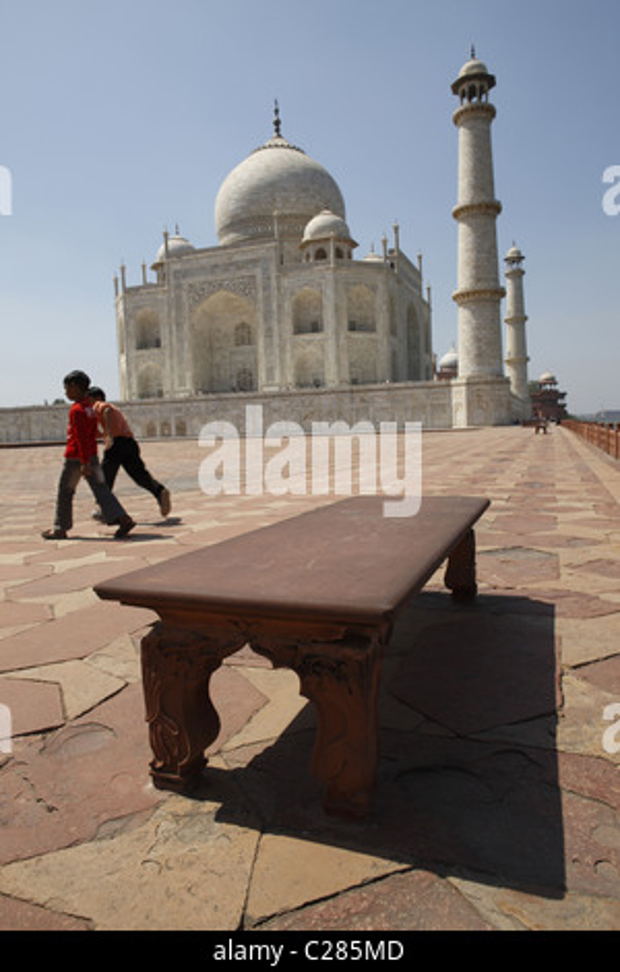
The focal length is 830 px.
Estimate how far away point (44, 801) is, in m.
2.501
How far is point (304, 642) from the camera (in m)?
2.367
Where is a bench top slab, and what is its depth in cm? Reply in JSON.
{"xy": [311, 563], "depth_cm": 279.6}
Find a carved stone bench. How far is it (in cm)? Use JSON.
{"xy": [294, 625], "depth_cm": 238.5}
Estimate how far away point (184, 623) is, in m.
2.512
